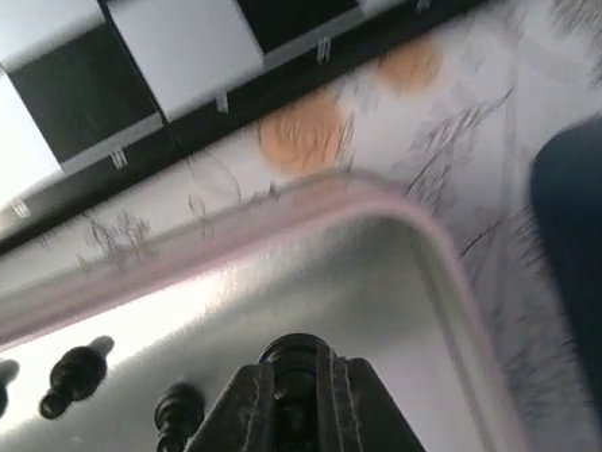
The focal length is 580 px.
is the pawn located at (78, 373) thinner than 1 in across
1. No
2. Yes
2
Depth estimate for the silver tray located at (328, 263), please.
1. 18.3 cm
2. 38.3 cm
1
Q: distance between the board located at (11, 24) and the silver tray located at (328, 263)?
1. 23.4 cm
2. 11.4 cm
2
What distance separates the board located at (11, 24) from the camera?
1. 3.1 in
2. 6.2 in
2
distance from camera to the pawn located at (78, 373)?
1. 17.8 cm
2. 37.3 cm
1
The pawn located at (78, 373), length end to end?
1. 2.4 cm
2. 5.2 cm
1
